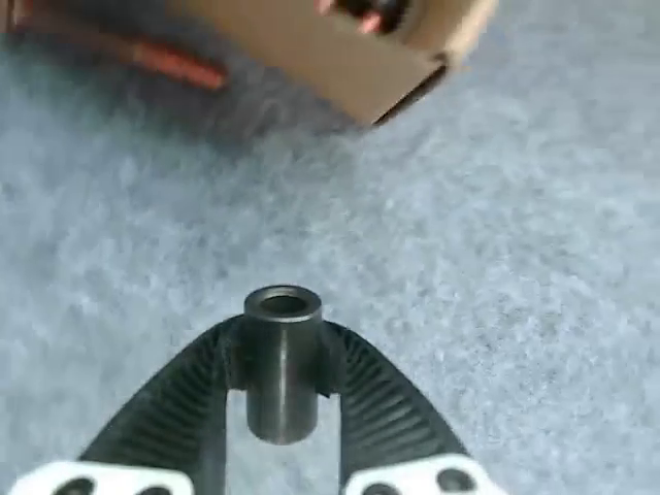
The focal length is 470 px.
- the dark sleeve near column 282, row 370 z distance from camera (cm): 11.1
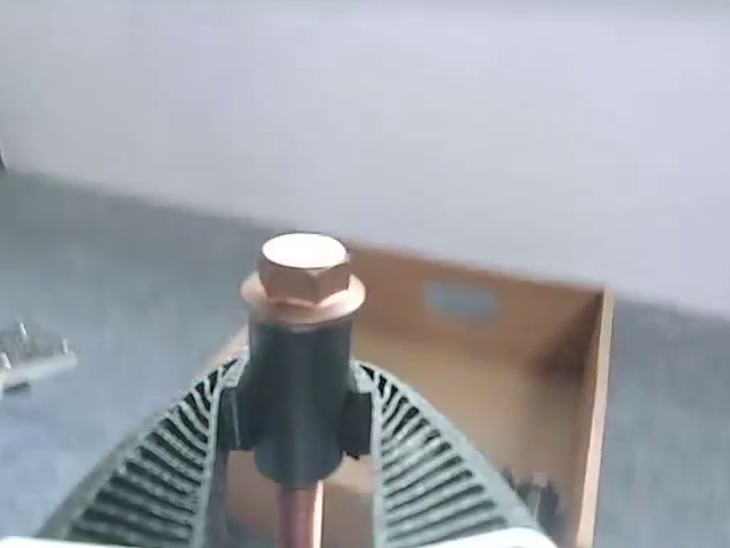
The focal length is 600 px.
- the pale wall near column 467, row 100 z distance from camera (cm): 45.0
